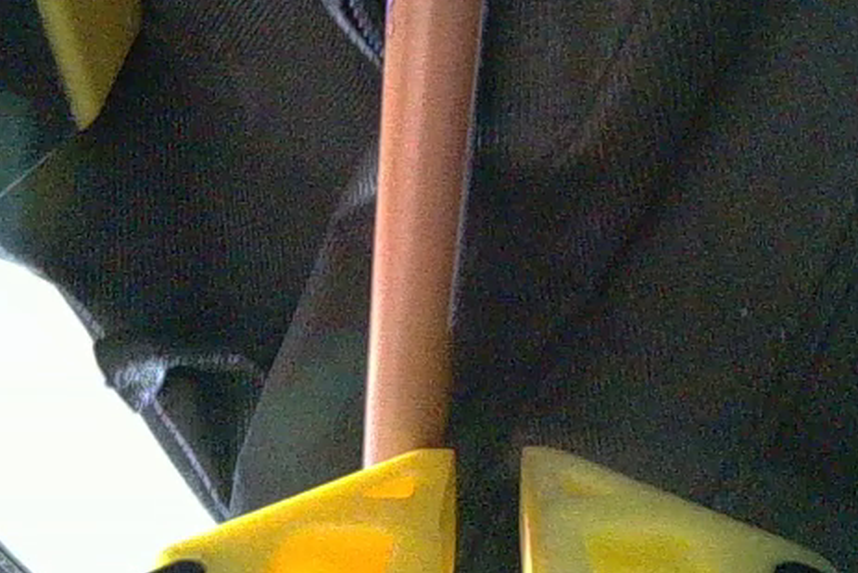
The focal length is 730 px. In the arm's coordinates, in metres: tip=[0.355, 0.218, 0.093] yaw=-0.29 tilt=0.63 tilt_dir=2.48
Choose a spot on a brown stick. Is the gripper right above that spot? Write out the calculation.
Brown stick: at (427, 188)
Spot straight below the gripper: (570, 413)
Offset right in the picture ≈ -0.011 m
Offset up in the picture ≈ 0.037 m
Picture right, in the arm's axes = (cos(yaw), sin(yaw)) = (cos(-0.29), sin(-0.29)) = (0.958, -0.286)
Picture up, in the arm's axes = (-sin(yaw), cos(yaw)) = (0.286, 0.958)
Move = offset right × picture right + offset up × picture up = -0.011 × (0.958, -0.286) + 0.037 × (0.286, 0.958) = (0.000, 0.039) m
Target = tip + move = (0.355, 0.218) + (0.000, 0.039) = (0.355, 0.257) m
Distance to move = √(0.000² + 0.039²) = 0.039 m
Lined up (within 0.02 m)? 0.039 ≥ 0.02, so no
